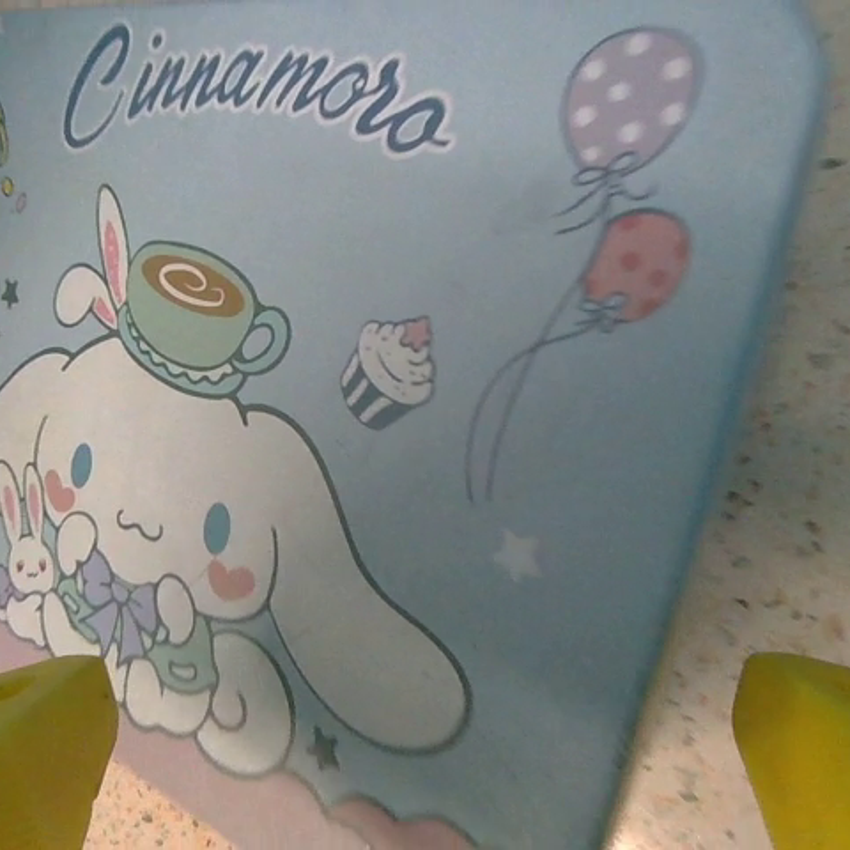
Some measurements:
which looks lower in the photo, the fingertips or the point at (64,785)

The point at (64,785)

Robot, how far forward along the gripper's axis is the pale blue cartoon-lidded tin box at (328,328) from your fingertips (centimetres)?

Approx. 2.7 cm

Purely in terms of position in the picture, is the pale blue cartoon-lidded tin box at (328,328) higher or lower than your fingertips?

Higher

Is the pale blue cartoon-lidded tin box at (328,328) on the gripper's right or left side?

Left

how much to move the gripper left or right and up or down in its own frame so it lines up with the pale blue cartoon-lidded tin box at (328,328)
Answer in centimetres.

Left: 1.3 cm and up: 4.2 cm

